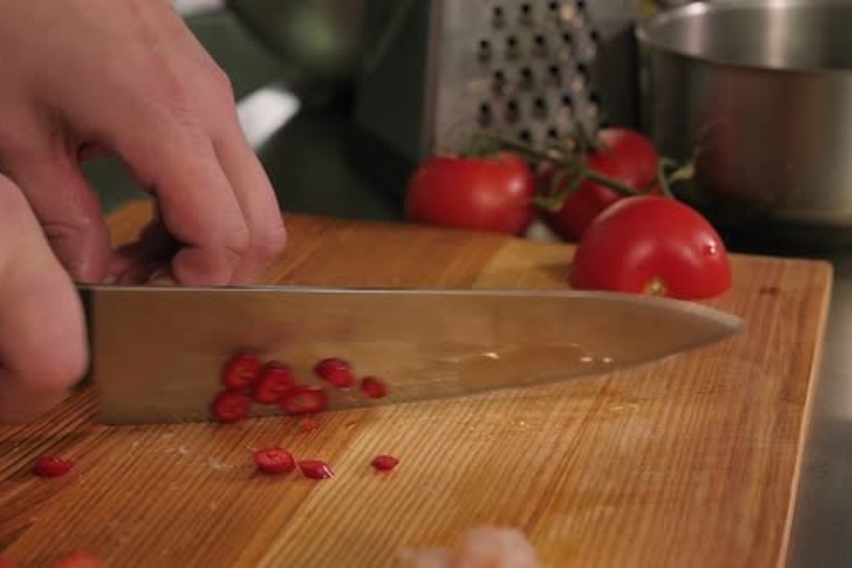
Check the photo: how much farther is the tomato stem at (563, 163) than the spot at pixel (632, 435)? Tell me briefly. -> That's about 8.7 inches.
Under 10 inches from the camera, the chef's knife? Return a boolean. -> false
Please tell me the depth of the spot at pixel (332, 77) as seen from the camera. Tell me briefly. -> Roughly 41.7 inches from the viewpoint.
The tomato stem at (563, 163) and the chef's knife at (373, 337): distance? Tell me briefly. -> Around 9.0 inches.
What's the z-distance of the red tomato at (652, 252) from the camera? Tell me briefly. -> The camera is 29.9 inches from the red tomato at (652, 252).
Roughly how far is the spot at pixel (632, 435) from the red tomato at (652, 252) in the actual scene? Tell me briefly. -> About 5.2 inches, straight-line.
